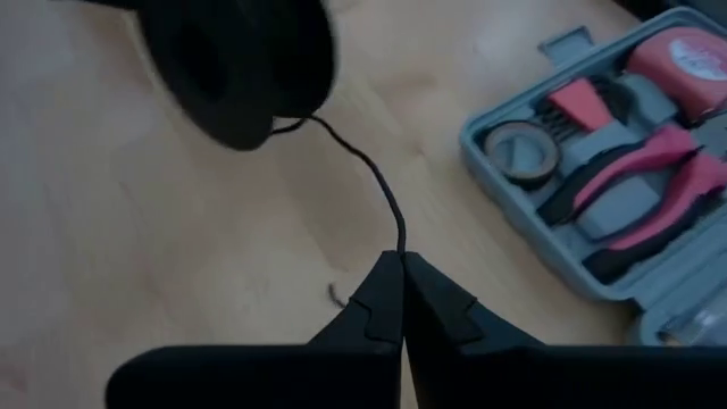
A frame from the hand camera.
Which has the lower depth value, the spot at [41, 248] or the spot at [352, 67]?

the spot at [41, 248]

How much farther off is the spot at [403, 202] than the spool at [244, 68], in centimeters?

10.2 centimetres

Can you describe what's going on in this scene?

Dark gripper jaws at the bottom of the view meet a black cord that runs up to a black spool-like object. To the right, an open grey-blue case holds pink and black hand tools, a roll of dark tape and a pinkish-red item that looks like a tape measure. A small piece of dark cord also shows beside the jaws.

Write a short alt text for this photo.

A gripper holds a dark cord hanging from a black spool, with an open tool kit nearby.

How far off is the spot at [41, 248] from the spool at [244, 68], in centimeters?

18.9 centimetres

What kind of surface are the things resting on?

They are on a light wooden surface with a visible grain.

